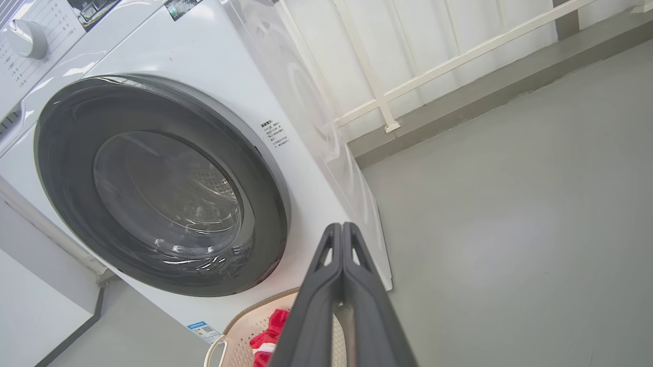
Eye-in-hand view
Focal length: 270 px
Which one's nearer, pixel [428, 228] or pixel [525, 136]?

Pixel [428, 228] sits closer.

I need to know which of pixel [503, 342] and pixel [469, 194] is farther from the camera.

It would be pixel [469, 194].

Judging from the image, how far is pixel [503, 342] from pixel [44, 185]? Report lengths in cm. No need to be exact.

Around 91cm.

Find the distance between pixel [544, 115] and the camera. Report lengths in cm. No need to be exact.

Estimated at 95cm.

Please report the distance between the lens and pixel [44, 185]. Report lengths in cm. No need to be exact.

Looks like 50cm.

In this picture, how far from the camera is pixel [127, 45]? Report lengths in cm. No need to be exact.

42cm, roughly.

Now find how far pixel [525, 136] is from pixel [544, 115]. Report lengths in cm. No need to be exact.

Straight line: 14cm.

